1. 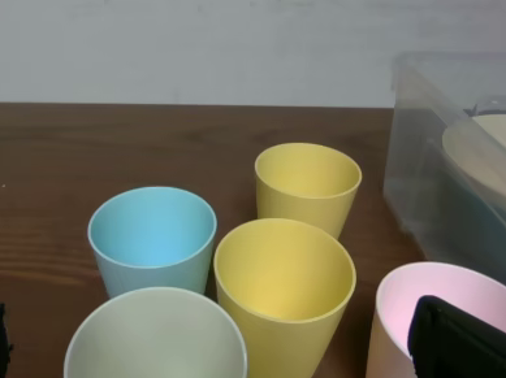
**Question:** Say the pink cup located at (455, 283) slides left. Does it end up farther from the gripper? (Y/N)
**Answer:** N.

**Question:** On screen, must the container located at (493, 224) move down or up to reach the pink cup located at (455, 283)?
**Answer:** Down.

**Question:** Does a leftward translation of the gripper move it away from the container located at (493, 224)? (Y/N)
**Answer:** Y.

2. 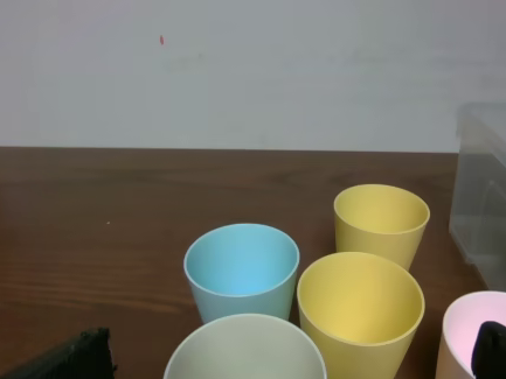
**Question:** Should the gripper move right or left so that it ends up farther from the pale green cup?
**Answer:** Right.

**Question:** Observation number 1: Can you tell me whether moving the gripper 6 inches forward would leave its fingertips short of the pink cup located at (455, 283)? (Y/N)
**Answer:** N.

